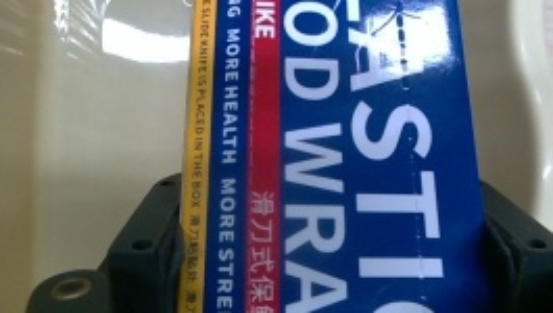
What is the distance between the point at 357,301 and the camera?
0.257ft

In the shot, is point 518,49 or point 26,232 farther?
point 26,232

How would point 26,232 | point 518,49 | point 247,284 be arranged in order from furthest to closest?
1. point 26,232
2. point 518,49
3. point 247,284

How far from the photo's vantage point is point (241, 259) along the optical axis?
0.263 feet

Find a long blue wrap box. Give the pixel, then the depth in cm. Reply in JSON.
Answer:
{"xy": [330, 176], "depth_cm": 8.5}

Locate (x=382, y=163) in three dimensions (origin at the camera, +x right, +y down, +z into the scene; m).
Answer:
(0.020, 0.001, 0.086)

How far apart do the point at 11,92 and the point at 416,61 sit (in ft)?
0.562

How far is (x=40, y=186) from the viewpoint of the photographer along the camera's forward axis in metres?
0.218

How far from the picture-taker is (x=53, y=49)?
0.216 m

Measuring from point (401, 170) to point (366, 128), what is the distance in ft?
0.034

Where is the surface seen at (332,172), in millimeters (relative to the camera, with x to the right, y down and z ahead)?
(11, 3, 85)

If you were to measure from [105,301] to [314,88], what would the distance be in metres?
0.054

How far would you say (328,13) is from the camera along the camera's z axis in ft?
0.312

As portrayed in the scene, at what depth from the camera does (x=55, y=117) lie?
0.219m

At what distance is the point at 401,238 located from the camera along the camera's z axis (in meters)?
0.082

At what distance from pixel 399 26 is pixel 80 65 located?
6.91 inches

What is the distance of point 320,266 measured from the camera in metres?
0.080

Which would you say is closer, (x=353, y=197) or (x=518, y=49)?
(x=353, y=197)
